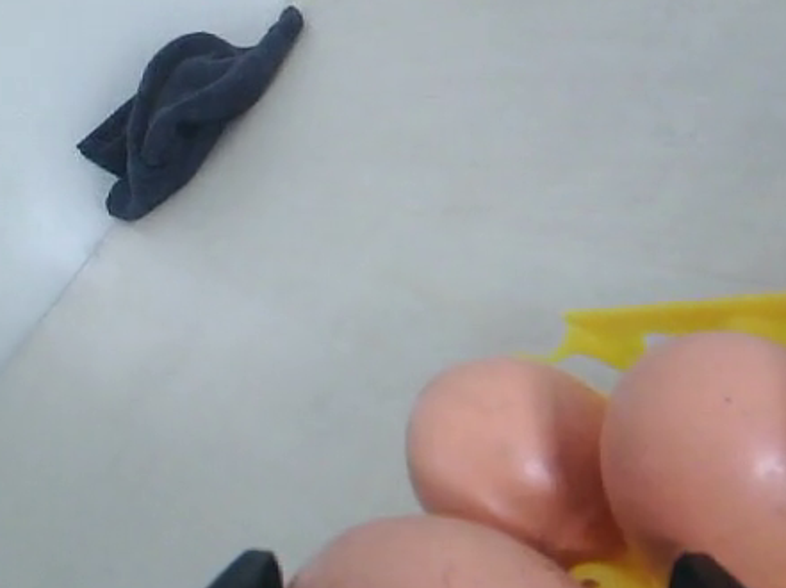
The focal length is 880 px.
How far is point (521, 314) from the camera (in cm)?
29.7
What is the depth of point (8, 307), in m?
0.69
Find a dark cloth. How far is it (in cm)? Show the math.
Position in the image: (184, 107)
Edge pixels: (148, 64), (226, 131)
Apparent size = √((226 − 148)² + (131 − 64)²) = 103 px
True size ≈ 8.1 cm
Distance from the camera = focal length × true size / apparent size = 880 × 8.1 / 103 = 69.2 cm
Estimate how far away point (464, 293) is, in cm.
32.7
